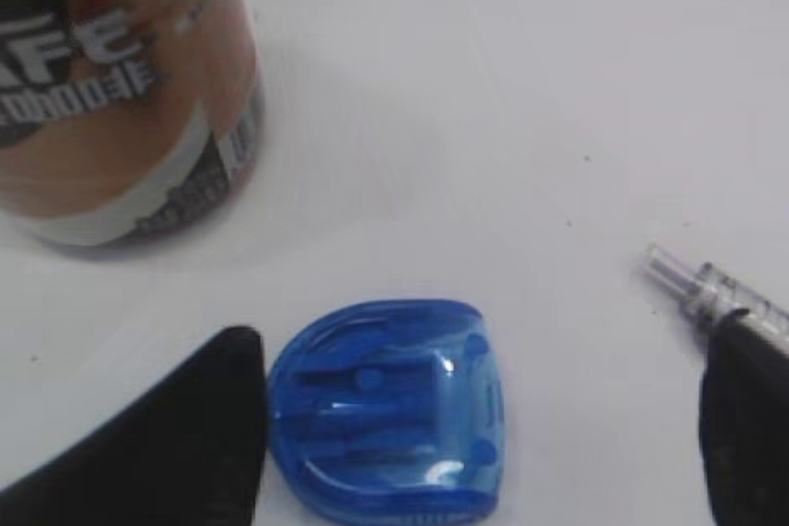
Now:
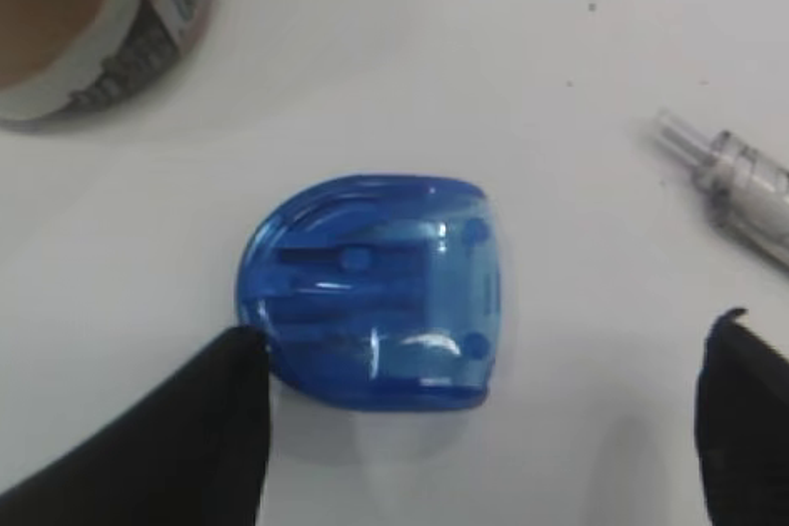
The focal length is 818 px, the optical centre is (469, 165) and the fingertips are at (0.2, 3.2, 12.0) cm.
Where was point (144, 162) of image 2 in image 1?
[186, 289]
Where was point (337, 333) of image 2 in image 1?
[355, 448]
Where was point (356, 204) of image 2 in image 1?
[368, 328]
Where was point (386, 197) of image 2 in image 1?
[394, 320]
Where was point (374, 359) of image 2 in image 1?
[388, 471]
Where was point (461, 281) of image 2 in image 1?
[466, 393]
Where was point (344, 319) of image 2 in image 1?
[360, 435]
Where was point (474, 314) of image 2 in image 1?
[479, 425]
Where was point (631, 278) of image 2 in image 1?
[625, 397]
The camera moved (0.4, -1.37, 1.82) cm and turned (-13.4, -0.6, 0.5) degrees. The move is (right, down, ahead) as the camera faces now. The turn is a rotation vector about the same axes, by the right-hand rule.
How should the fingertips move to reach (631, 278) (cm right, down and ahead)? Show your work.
In image 1: (625, 397)
Lens distortion: small
Corrected for the turn = (625, 397) rotated by (13.4, 0.6, -0.5) degrees = (629, 199)
Shift in y = 199 − 278 = -79 px
Pixels from centre = 199 − 165 = 34 px
Depth = (focal length × move down − pixels from centre × move ahead) / shift = (818 × (-1.37) − 34 × 1.82) / (-79) = (-1120.66 − 61.88) / (-79) = -1182.54 / (-79) = 15.0 cm
Right of the camera = (x − centre x) × depth / focal length = (631 − 469) × 15.0 / 818 = 3.0 cm
Down from the camera = (y − centre y) × depth / focal length = (278 − 165) × 15.0 / 818 = 2.1 cm
Offset = (right, down, depth) − fingertips = (3.0, 2.1, 15.0) − (0.2, 3.2, 12.0) = (2.8, -1.1, 3.0) cm
Is that point where the fingertips would close? no
